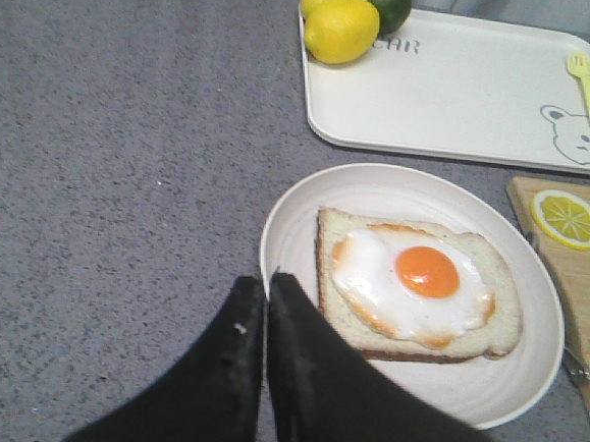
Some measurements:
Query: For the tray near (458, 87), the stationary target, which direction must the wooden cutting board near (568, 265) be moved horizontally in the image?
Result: left
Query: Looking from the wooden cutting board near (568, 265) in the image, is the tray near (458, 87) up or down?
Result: up
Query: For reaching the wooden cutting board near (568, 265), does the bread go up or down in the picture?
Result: up
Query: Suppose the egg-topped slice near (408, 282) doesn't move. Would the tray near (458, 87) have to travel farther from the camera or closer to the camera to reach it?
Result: closer
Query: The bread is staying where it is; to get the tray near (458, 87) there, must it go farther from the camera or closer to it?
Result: closer
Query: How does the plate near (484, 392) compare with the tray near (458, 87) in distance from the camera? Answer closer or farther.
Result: closer
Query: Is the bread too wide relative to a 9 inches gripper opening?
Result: No.
